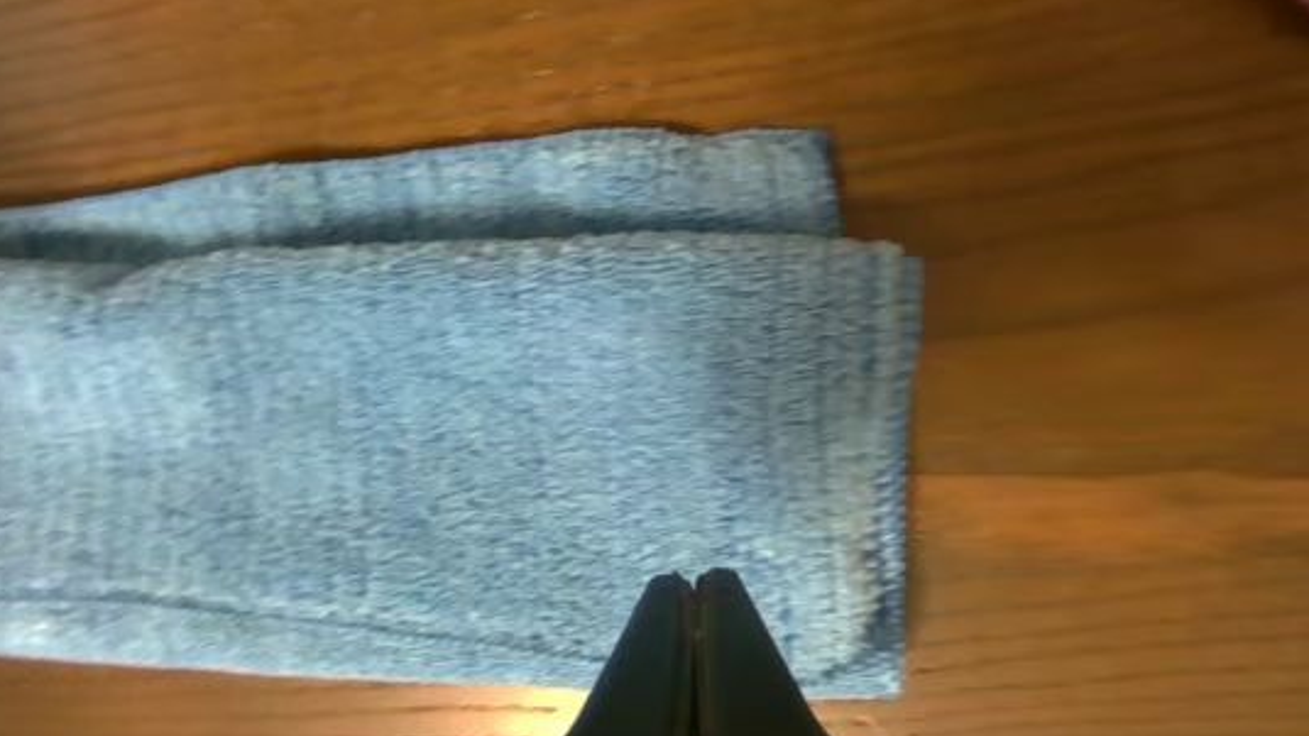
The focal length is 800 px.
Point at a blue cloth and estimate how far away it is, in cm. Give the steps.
Location: (343, 407)
Endpoints: (398, 679), (416, 151)
Apparent size = √((416 - 398)² + (679 - 151)²) = 528 px
Real size ≈ 12.0 cm
Depth = focal length × real size / apparent size = 800 × 12.0 / 528 = 18.2 cm
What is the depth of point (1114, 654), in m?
0.15
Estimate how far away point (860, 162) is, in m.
0.16
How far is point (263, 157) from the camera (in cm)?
19.2
